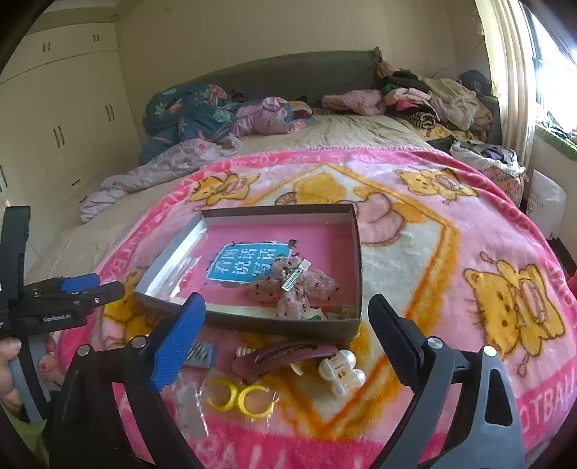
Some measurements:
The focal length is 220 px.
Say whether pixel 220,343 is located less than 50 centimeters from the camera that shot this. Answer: yes
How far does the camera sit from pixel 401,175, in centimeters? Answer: approx. 51.5 centimeters
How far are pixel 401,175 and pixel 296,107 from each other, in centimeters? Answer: approx. 141.3 centimeters
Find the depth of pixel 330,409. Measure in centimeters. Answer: approx. 16.6 centimeters
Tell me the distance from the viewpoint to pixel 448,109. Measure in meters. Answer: approx. 1.069 meters
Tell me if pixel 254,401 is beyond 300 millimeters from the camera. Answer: no
